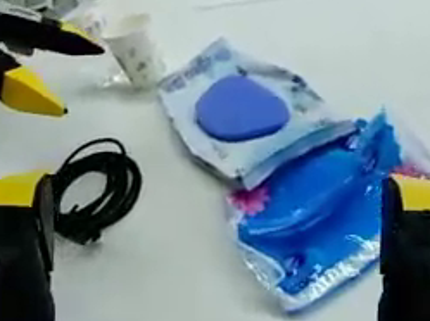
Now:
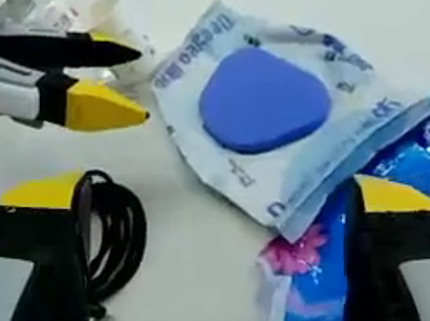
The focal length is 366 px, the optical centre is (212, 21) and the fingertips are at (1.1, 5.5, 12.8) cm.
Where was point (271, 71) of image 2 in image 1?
[252, 92]
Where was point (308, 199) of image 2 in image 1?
[260, 166]
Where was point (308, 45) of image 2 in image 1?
[281, 80]
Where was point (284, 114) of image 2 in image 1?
[254, 120]
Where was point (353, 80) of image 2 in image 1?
[307, 105]
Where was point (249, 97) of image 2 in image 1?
[232, 106]
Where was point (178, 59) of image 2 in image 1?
[183, 75]
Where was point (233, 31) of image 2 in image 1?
[229, 62]
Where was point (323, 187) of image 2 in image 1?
[272, 163]
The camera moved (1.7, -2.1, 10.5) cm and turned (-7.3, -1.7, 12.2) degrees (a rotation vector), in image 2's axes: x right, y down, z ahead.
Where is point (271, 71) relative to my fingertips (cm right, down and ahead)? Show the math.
Same point in image 1: (252, 92)
Lens distortion: small
Corrected for the turn = (252, 92) rotated by (7.3, 1.7, -12.2) degrees = (271, 34)
Disparity in y = 34 - 71 = -37 px
Pixels from centre = 34 - 21 = 13 px
Depth = (focal length * move down - pixels from centre * move ahead) / disparity = (366 * (-2.1) - 13 * 10.5) / (-37) = (-768.6 - 136.5) / (-37) = -905.1 / (-37) = 24.5 cm
Right of the camera ~ 4.1 cm
Down from the camera ~ 3.4 cm
From the fingertips = (right, down, depth) - fingertips = (4.1, 3.4, 24.5) - (1.1, 5.5, 12.8) = (3.0, -2.1, 11.7) cm
Would the fingertips close on that exact spot? no
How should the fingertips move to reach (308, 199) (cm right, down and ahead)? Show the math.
Same point in image 1: (260, 166)
Lens distortion: too large to triangulate
Estimated depth ~ 15.0 cm
Right of the camera ~ 4.4 cm
Down from the camera ~ 8.2 cm
From the fingertips = (right, down, depth) - fingertips = (4.4, 8.2, 15.0) - (1.1, 5.5, 12.8) = (3.3, 2.7, 2.2) cm
Would the fingertips close on that exact spot? no
